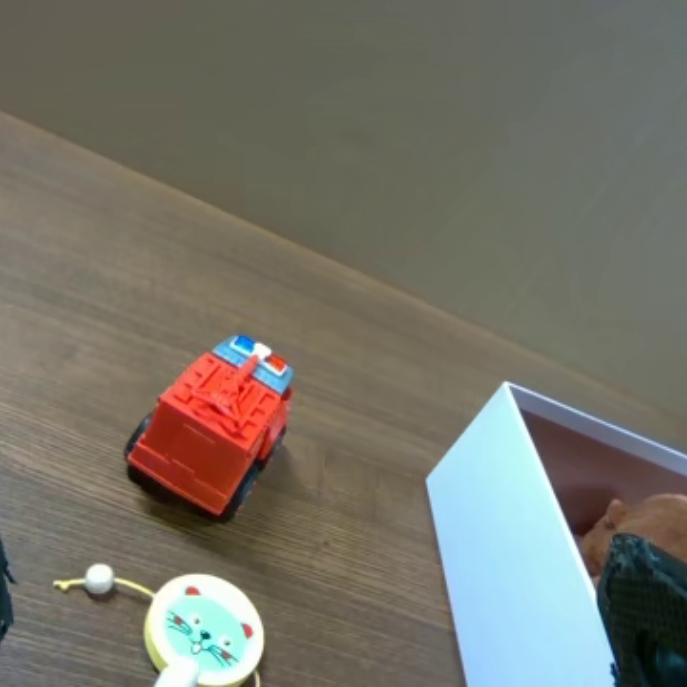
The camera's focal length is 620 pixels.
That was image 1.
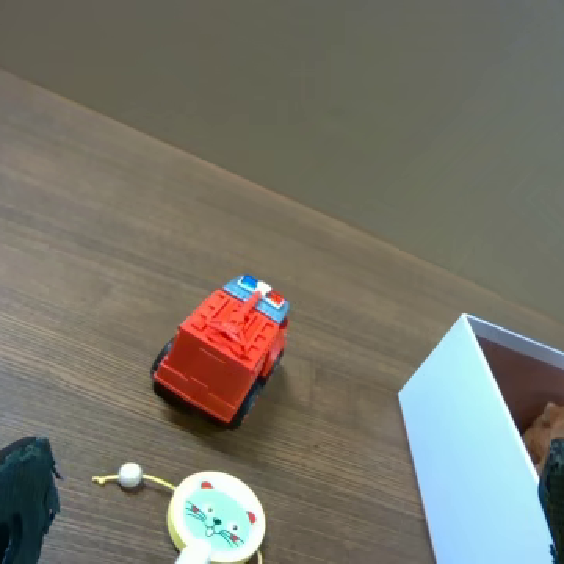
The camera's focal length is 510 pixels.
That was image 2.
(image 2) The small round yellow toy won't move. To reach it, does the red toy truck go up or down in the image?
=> down
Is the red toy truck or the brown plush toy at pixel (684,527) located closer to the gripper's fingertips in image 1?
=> the red toy truck
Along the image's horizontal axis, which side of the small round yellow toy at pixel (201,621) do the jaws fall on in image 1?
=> right
